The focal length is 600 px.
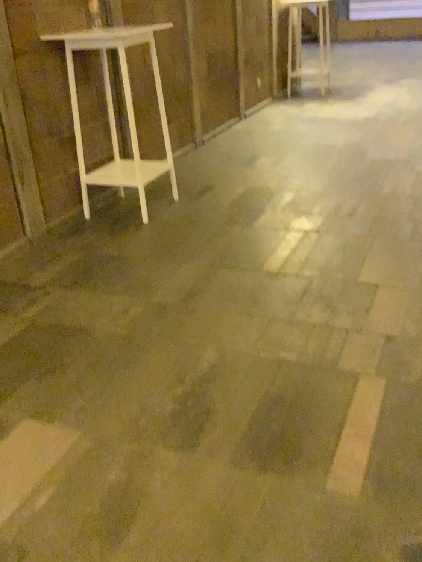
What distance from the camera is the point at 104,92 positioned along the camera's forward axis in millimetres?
4190

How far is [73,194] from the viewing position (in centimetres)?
406

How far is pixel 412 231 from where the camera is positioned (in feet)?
11.4

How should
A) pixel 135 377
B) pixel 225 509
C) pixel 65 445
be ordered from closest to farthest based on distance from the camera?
pixel 225 509 < pixel 65 445 < pixel 135 377

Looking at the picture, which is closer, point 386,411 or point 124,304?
point 386,411

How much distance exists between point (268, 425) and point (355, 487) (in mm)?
376

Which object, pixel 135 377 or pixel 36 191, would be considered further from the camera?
pixel 36 191

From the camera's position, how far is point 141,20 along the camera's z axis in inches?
182

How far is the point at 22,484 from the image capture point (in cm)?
189

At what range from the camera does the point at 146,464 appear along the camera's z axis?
6.36ft

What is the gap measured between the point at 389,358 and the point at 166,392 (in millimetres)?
881

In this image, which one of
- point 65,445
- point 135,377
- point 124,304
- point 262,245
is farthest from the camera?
point 262,245

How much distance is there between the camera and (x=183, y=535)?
1686mm

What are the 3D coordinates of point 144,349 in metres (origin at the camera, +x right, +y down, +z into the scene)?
(-0.28, 0.29, 2.54)

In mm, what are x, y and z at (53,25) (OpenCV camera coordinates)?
(-975, -1583, 3646)

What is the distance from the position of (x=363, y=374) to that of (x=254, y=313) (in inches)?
25.9

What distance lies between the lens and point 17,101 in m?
3.39

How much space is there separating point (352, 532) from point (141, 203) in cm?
266

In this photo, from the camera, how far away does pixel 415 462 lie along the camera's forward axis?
6.18 feet

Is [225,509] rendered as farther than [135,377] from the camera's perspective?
No

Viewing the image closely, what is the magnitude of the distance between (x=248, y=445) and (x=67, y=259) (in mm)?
1888

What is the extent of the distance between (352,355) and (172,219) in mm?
1917

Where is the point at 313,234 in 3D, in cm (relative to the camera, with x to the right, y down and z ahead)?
(60, -28, 353)
